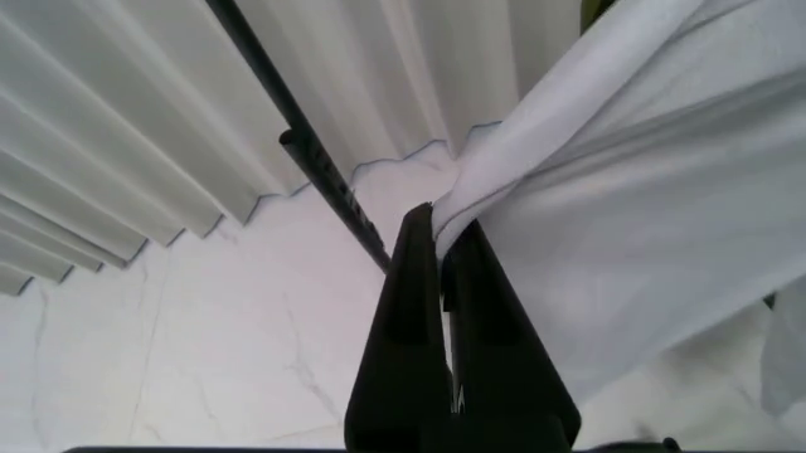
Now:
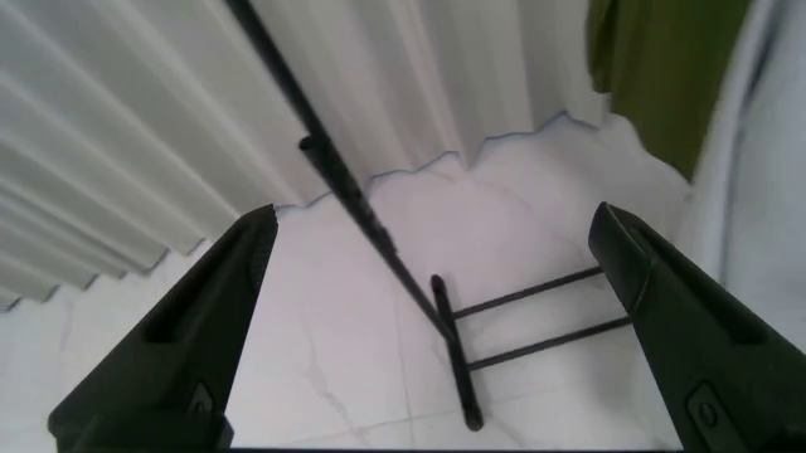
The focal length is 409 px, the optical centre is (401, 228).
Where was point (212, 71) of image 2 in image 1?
[188, 56]
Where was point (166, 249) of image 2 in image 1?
[146, 241]
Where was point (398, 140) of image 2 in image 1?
[384, 128]
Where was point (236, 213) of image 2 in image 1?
[219, 203]
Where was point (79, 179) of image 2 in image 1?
[51, 169]
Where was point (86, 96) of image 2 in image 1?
[53, 82]
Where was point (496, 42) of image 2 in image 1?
[484, 28]
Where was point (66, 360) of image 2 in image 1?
[43, 355]
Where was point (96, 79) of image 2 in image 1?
[63, 64]
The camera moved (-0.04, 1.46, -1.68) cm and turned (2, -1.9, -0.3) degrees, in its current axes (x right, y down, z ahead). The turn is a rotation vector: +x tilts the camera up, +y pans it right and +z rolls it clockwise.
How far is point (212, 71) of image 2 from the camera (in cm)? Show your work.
Same point in image 1: (188, 56)
Lens distortion: small
With the camera's turn undone = (188, 56) rotated by (-2, 1.9, 0.3) degrees = (209, 74)
Parallax in x = 209 - 212 = -3 px, too small to triangulate
Depth ~ 106.2 cm
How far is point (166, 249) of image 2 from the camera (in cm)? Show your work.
Same point in image 1: (146, 241)
Lens distortion: small
With the camera's turn undone = (146, 241) rotated by (-2, 1.9, 0.3) degrees = (164, 254)
Parallax in y = 254 - 249 = 5 px, too small to triangulate
Depth ~ 166.1 cm
